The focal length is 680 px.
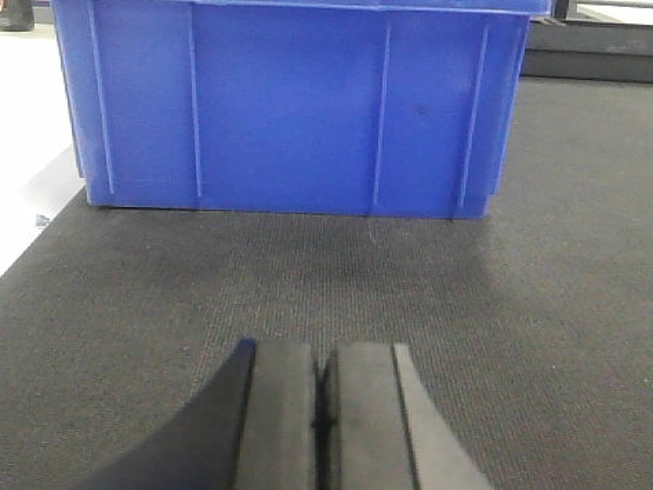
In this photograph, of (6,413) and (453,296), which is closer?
(6,413)

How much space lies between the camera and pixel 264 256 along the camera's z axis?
0.459 m

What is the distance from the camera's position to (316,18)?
18.09 inches

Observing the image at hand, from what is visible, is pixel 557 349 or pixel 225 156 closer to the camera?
pixel 557 349

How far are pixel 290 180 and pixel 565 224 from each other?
21.7cm

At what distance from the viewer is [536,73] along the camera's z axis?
1071 millimetres

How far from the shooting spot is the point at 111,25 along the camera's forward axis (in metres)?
0.457

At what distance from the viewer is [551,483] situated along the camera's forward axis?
0.283 meters

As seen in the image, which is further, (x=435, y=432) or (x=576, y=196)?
(x=576, y=196)

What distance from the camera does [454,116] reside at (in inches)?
19.49

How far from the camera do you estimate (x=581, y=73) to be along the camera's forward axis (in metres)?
1.070

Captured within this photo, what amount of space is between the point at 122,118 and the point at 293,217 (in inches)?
5.69

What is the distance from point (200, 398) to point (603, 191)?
1.921ft

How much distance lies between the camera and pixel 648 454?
0.302m

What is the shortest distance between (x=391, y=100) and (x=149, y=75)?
0.562ft

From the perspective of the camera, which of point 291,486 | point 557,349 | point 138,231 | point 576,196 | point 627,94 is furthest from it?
point 627,94

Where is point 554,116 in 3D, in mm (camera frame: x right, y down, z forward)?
(283, -160, 856)

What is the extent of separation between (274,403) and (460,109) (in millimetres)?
428

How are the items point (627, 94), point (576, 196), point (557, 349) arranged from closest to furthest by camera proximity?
1. point (557, 349)
2. point (576, 196)
3. point (627, 94)

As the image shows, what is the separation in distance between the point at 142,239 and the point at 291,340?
16.3 cm

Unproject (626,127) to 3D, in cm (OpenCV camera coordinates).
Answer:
(35.7, -14.0, 82.6)

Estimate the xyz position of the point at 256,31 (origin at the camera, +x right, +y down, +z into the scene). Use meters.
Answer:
(-0.048, -0.146, 0.462)

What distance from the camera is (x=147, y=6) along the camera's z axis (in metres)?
0.451
